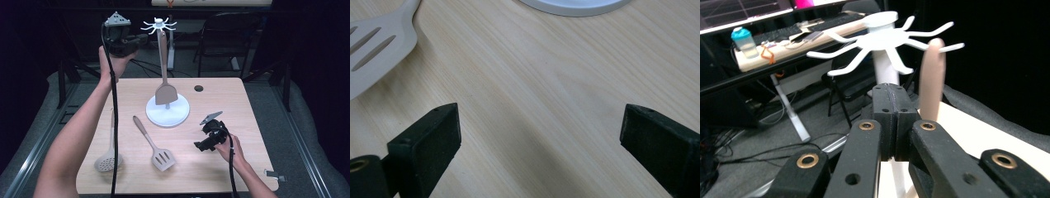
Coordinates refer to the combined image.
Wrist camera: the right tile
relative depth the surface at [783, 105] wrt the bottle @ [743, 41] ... 0.877 m
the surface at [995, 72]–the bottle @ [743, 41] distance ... 1.535 m
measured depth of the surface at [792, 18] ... 1.433 m
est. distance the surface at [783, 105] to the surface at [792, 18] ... 0.884 m
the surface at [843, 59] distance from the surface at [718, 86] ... 0.594 m
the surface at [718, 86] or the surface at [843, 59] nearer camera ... the surface at [718, 86]
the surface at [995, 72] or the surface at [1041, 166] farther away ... the surface at [995, 72]
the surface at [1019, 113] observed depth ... 1.159 m
